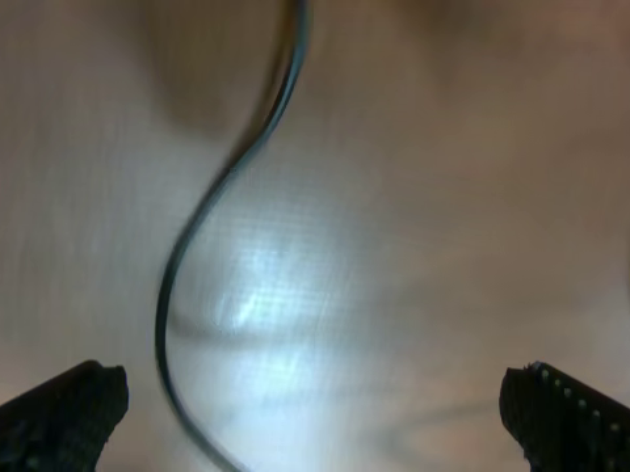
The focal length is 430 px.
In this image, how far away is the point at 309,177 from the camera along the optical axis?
176mm

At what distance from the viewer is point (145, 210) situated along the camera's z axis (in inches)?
6.79

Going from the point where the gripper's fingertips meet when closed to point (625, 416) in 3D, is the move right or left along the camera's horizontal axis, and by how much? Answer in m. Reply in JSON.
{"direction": "right", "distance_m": 0.052}

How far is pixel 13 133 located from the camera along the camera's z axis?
0.15 meters

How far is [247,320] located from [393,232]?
7.9 cm

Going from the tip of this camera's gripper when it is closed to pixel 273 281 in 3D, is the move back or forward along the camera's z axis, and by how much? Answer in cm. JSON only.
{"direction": "forward", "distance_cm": 9.9}

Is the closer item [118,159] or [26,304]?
[118,159]

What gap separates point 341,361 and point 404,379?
39 millimetres

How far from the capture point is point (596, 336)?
0.24 meters

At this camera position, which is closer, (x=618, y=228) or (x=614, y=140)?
(x=614, y=140)

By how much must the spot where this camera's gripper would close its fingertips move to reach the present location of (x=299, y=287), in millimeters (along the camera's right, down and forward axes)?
(-6, -10, 103)

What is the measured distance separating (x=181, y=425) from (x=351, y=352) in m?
0.10

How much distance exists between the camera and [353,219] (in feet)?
0.61

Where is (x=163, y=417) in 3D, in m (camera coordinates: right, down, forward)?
(-0.079, 0.094, 0.220)

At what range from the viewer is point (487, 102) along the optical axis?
173 mm

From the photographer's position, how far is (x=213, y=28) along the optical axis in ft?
0.49

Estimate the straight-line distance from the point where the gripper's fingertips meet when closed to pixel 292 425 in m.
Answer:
0.16

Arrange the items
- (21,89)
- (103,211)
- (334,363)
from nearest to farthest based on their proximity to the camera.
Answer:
(21,89)
(103,211)
(334,363)

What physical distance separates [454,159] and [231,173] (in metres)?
0.09

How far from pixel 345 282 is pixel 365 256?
0.02 metres

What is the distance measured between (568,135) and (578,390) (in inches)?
5.54

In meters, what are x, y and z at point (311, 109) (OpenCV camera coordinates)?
(-0.001, -0.049, 0.165)

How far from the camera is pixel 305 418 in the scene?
23.4 cm

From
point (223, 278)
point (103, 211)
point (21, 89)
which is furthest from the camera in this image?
point (223, 278)

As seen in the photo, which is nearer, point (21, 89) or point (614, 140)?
point (21, 89)

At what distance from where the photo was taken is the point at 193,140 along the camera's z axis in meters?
0.16

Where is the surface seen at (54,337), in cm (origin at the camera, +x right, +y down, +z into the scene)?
(-11.8, 4.6, 19.1)
